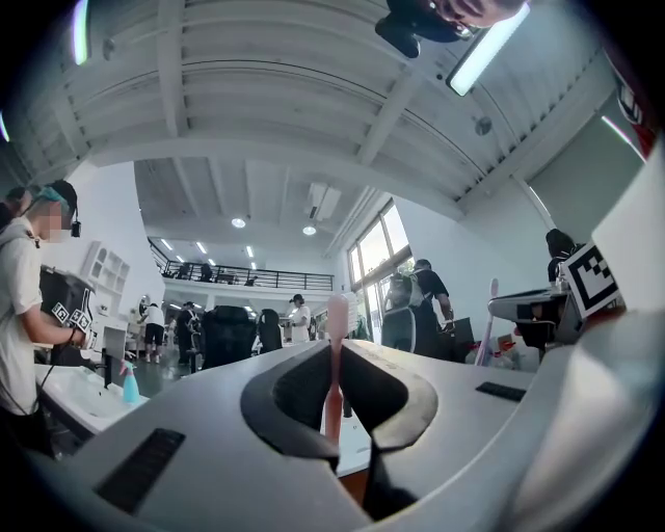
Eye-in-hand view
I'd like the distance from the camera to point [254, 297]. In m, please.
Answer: About 6.31 m
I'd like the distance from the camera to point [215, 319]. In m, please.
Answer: About 1.34 m
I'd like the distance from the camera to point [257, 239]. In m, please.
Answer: About 7.26 m
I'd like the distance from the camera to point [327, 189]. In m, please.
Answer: About 5.21 m
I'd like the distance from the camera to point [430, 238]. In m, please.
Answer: About 2.96 m
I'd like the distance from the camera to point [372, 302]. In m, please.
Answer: About 5.30 m
